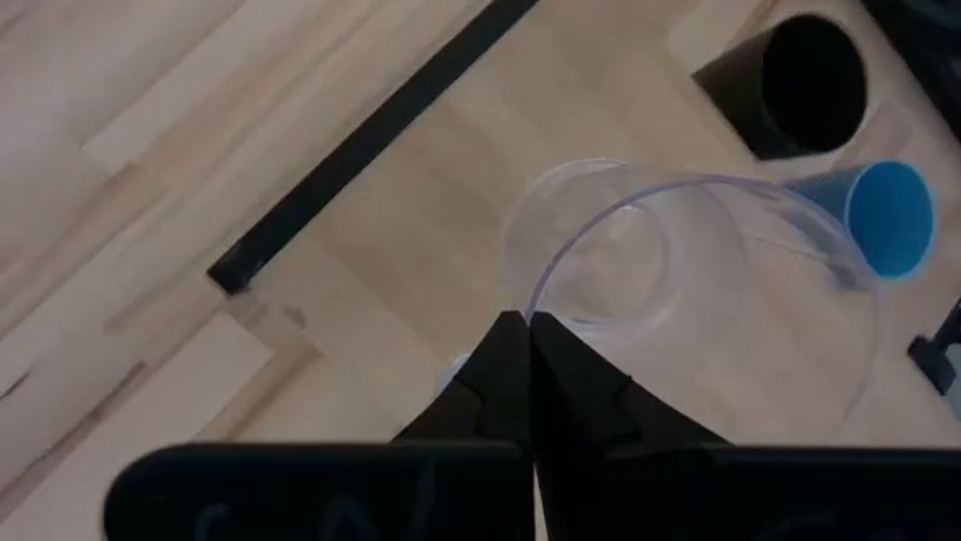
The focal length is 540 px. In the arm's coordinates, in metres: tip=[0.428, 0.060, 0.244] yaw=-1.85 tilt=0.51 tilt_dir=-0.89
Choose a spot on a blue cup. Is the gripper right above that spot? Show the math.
Blue cup: at (874, 195)
Spot straight below the gripper: (422, 316)
Error right in the image ≈ 0.339 m
Error up in the image ≈ 0.075 m
Image right, in the arm's axes = (cos(yaw), sin(yaw)) = (cos(-1.85), sin(-1.85)) = (-0.276, -0.961)
Image up, in the arm's axes = (-sin(yaw), cos(yaw)) = (0.961, -0.276)
Move = error right × image right + error up × image up = 0.339 × (-0.276, -0.961) + 0.075 × (0.961, -0.276) = (-0.021, -0.346) m
Target = tip + move = (0.428, 0.060) + (-0.021, -0.346) = (0.407, -0.286) m
Distance to move = √((-0.021)² + (-0.346)²) = 0.347 m
Lined up (within 0.02 m)? 0.347 ≥ 0.02, so no
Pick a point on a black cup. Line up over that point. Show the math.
Black cup: at (787, 86)
Spot straight below the gripper: (422, 316)
Error right in the image ≈ 0.244 m
Error up in the image ≈ 0.136 m
Image right, in the arm's axes = (cos(yaw), sin(yaw)) = (cos(-1.85), sin(-1.85)) = (-0.276, -0.961)
Image up, in the arm's axes = (-sin(yaw), cos(yaw)) = (0.961, -0.276)
Move = error right × image right + error up × image up = 0.244 × (-0.276, -0.961) + 0.136 × (0.961, -0.276) = (0.063, -0.272) m
Target = tip + move = (0.428, 0.060) + (0.063, -0.272) = (0.491, -0.212) m
Distance to move = √(0.063² + (-0.272)²) = 0.279 m
Lined up to begin with (within 0.02 m)? 0.279 ≥ 0.02, so no
